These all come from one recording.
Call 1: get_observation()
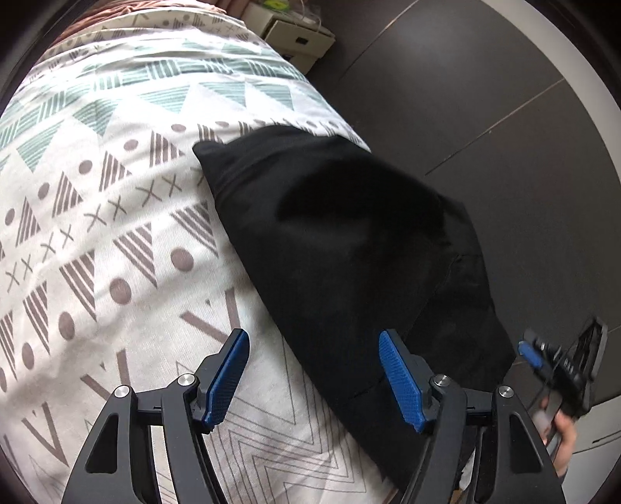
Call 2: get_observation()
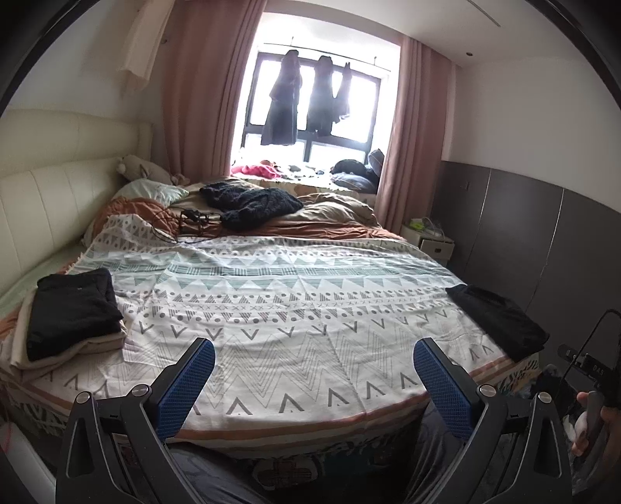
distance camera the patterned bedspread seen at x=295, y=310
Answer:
59.5 cm
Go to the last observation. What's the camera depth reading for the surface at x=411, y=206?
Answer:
199.0 cm
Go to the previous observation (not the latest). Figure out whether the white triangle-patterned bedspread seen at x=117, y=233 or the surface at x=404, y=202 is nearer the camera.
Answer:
The white triangle-patterned bedspread seen at x=117, y=233
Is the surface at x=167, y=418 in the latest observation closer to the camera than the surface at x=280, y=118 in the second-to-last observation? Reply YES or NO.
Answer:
YES
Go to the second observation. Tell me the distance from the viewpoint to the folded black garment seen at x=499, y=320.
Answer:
56.9 cm
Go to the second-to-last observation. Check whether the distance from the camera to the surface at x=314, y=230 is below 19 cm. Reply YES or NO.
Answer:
YES
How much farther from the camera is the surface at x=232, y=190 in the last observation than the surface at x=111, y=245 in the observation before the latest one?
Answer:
122.1 cm
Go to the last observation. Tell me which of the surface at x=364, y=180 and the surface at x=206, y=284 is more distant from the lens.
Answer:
The surface at x=364, y=180
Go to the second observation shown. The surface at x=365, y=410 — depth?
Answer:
34.1 cm
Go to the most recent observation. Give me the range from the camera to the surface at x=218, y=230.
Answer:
104.6 cm
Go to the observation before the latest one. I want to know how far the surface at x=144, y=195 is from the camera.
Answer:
12.9 cm
